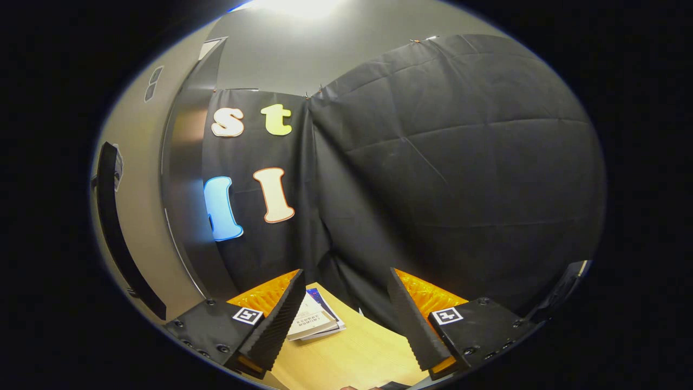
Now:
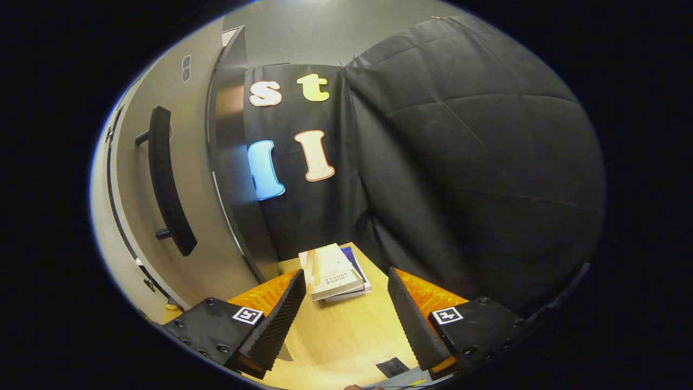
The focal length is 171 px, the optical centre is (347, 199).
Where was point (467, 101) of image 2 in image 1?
[432, 136]
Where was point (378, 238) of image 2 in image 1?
[343, 277]
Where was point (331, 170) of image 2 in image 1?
[291, 211]
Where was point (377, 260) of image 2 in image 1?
[346, 299]
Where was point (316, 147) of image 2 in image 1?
[275, 186]
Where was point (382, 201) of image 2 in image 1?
[344, 241]
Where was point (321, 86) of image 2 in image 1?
[285, 119]
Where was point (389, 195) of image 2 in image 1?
[351, 234]
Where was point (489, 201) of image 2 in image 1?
[456, 234]
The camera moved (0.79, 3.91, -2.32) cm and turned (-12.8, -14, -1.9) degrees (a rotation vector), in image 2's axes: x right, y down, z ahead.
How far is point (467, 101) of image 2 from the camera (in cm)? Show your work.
In image 1: (432, 136)
Lens distortion: too large to triangulate
Depth ≈ 36.5 cm
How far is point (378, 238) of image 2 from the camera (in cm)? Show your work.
In image 1: (343, 277)
Lens distortion: too large to triangulate
Depth ≈ 101.8 cm
